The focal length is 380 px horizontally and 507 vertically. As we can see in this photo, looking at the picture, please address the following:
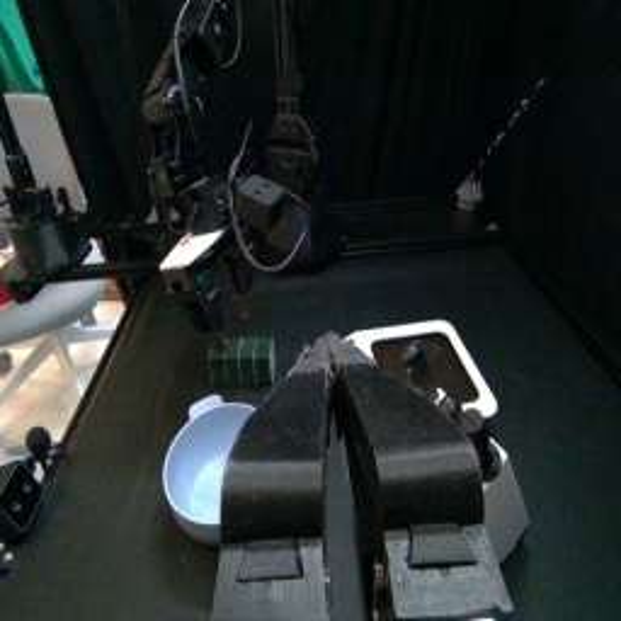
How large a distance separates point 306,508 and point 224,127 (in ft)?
3.122

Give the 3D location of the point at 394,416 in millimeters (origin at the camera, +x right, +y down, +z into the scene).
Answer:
(19, 19, 88)

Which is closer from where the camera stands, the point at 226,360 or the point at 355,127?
the point at 226,360

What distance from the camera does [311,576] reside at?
67 millimetres

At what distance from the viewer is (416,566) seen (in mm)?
68

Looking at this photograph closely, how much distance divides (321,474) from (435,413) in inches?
1.23

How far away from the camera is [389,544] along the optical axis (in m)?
0.073

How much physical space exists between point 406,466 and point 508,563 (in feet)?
1.256

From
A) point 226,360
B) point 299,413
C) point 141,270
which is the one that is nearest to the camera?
point 299,413

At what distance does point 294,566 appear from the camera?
0.069 m

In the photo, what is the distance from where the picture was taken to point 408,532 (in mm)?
72

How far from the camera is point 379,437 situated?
0.081 metres

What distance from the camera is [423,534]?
0.072 m

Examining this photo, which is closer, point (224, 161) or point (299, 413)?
point (299, 413)

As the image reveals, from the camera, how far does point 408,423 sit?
0.278 ft

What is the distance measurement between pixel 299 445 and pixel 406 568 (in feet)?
0.086

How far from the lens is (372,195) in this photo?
100.4cm

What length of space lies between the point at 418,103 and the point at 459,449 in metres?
0.950

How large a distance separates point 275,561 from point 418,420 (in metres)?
0.038

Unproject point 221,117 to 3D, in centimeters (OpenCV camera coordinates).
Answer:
(-21.9, -34.6, 91.8)

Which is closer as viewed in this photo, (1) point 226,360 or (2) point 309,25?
(1) point 226,360

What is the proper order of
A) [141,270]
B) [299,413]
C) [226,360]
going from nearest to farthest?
[299,413]
[226,360]
[141,270]

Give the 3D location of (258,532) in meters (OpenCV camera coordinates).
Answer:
(-0.010, 0.032, 0.071)
